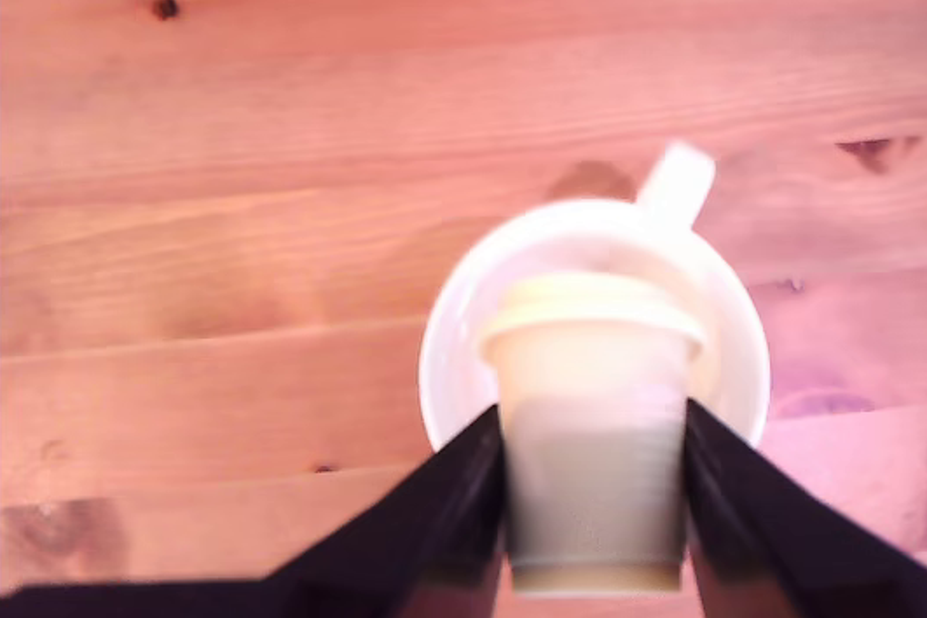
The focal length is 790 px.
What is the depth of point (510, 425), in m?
0.114
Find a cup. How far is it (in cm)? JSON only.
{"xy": [590, 353], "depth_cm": 11.0}
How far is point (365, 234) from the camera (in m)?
0.271
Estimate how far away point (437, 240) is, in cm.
27.2
